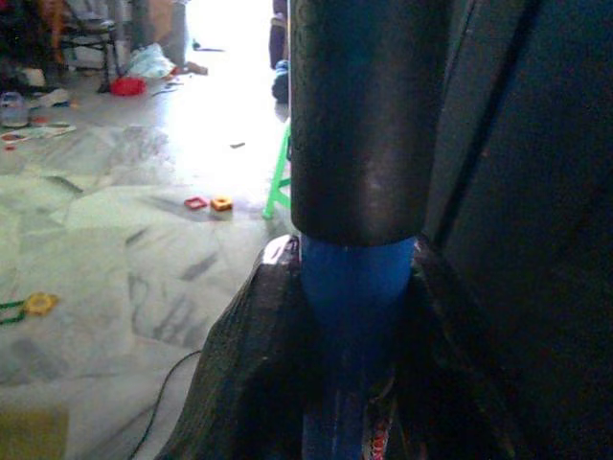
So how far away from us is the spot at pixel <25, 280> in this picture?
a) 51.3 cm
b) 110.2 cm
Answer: b
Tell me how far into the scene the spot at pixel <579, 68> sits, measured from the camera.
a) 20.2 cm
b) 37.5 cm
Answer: b
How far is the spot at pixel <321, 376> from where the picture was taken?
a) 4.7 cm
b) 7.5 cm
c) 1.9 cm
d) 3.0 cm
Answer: b
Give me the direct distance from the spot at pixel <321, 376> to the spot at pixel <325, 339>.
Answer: 0.9 cm.
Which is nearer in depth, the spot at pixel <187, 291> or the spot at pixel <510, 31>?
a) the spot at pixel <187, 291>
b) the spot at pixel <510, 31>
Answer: b
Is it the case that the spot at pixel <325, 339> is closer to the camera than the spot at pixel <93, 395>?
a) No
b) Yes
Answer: b
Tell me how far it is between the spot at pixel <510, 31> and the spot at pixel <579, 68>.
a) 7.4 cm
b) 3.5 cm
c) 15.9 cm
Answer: a
